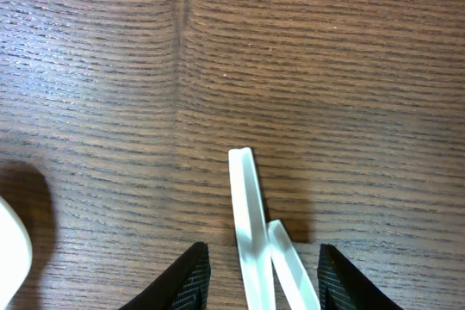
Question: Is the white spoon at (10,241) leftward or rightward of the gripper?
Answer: Left.

